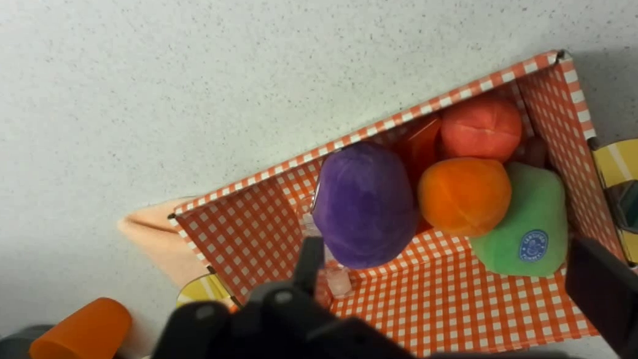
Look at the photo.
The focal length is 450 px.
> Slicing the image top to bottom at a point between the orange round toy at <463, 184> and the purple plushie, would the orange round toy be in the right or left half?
Right.
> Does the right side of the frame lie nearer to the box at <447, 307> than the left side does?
Yes.
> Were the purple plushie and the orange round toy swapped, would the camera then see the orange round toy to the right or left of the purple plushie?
Left.
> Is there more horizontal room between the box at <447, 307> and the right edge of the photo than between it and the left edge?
No.
